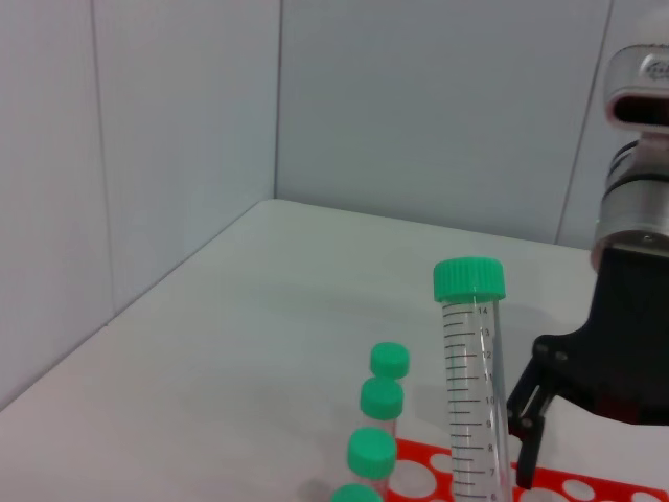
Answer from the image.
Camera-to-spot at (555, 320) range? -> 24.5 inches
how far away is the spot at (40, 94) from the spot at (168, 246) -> 9.1 inches
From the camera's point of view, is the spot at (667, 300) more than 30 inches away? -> no
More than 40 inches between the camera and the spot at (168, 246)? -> no
